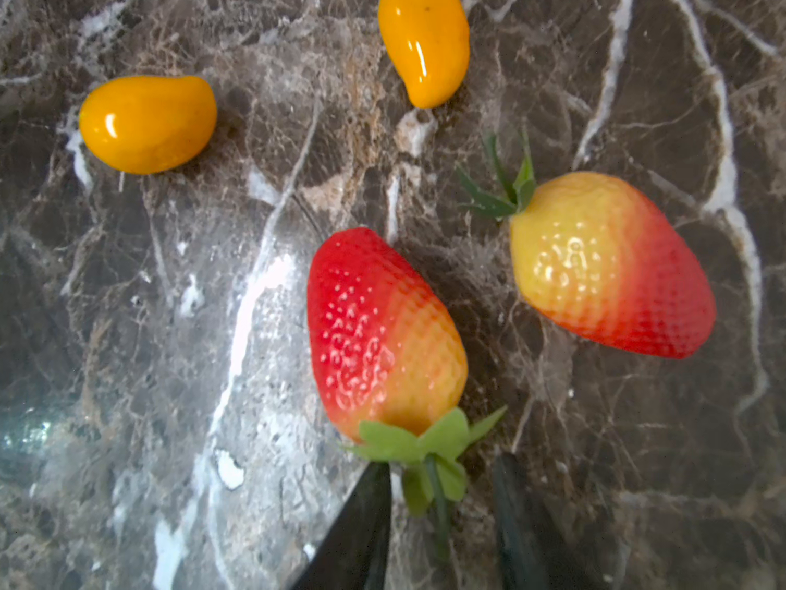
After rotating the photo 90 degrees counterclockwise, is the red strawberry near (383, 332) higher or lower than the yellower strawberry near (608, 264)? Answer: lower
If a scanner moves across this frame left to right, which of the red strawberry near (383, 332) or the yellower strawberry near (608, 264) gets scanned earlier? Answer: the red strawberry
